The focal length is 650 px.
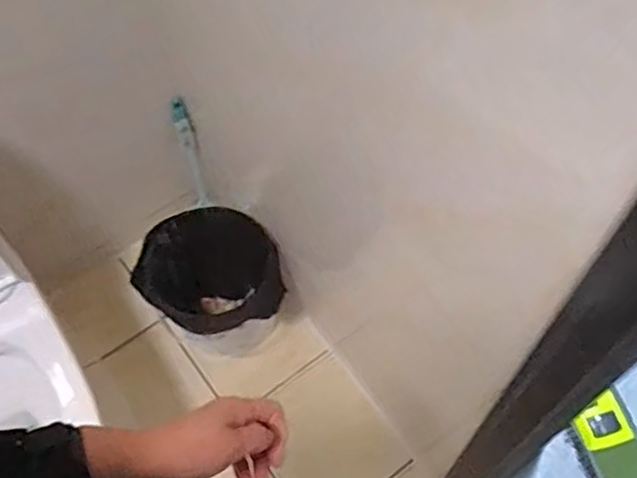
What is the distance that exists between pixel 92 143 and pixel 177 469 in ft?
3.175

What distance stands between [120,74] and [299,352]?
687 millimetres

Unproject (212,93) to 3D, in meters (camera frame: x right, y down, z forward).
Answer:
(-0.190, -0.262, 1.206)

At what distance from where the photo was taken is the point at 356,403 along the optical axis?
1421 millimetres

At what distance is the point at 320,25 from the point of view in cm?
105.4

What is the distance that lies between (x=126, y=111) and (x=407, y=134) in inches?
21.01

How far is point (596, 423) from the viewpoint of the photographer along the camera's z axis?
4.237 ft

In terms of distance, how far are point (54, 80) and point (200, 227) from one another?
0.368 meters

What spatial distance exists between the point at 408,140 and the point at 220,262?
1.474ft

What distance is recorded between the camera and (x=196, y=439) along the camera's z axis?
1.549ft

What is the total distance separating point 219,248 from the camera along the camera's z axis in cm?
132.7

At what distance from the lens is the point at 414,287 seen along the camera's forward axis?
1407 millimetres

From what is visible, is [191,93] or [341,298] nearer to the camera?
[191,93]

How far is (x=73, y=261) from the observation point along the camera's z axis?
138.8 centimetres

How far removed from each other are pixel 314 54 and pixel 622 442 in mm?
959

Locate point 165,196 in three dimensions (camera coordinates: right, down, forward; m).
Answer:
(-0.345, -0.095, 1.508)

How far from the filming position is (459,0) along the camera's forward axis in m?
1.060

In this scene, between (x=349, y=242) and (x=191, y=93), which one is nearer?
(x=191, y=93)

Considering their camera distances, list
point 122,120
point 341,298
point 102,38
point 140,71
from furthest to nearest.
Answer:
1. point 341,298
2. point 122,120
3. point 140,71
4. point 102,38

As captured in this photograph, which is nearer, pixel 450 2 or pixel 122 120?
pixel 450 2

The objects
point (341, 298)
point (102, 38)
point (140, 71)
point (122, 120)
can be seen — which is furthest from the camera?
point (341, 298)

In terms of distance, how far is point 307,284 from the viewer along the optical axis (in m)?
1.455

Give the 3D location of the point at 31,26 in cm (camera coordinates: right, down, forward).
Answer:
(-40.2, -29.7, 95.1)
